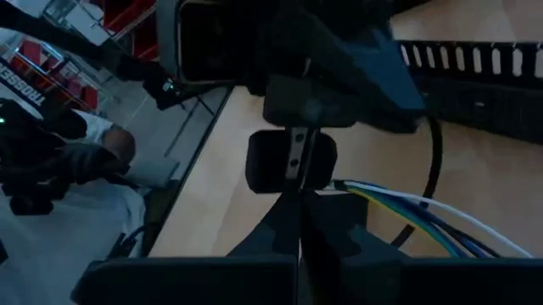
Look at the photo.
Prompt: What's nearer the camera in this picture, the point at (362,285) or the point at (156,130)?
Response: the point at (362,285)

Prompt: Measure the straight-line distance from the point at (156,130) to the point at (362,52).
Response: approximately 2.888m

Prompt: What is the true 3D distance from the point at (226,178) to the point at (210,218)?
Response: approximately 0.061m

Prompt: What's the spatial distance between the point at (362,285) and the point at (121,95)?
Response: approximately 4.361m

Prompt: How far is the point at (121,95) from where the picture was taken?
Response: approximately 3.777m

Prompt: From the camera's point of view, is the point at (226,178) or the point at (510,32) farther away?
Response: the point at (226,178)

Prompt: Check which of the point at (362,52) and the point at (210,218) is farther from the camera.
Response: the point at (210,218)

